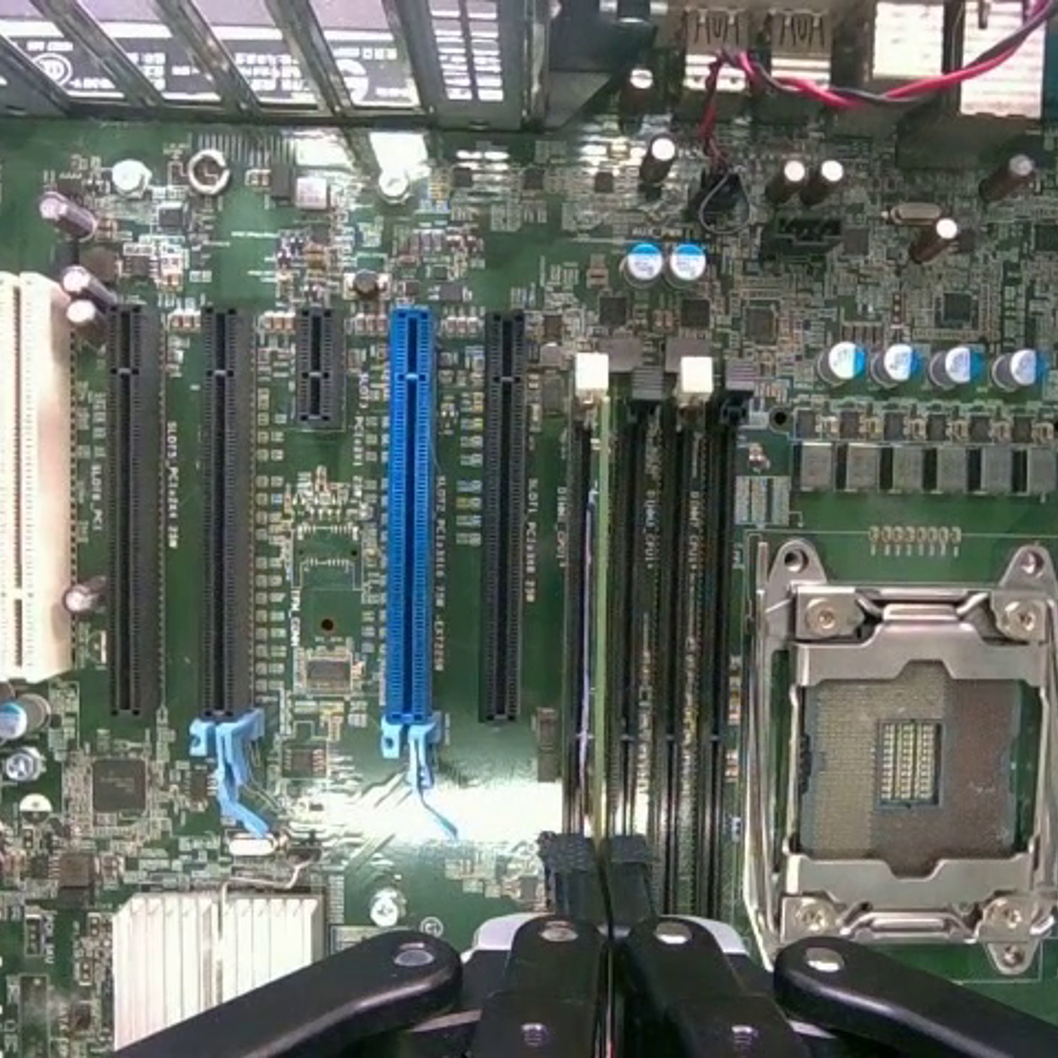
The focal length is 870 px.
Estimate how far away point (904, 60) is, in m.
0.170
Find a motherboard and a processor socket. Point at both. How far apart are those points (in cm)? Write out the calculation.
Motherboard: at (338, 554), depth: about 19.9 cm
Processor socket: at (909, 752), depth: about 20.2 cm
Offset across the image: about 14.1 cm
Depth offset = 20.2 - 19.9 = 0.3 cm
Straight-line distance = sqrt(offset across the image^2 + depth offset^2) = sqrt(14.1^2 + 0.3^2) = 14.1 cm
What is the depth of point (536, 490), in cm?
20.0
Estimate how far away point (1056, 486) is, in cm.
20.4
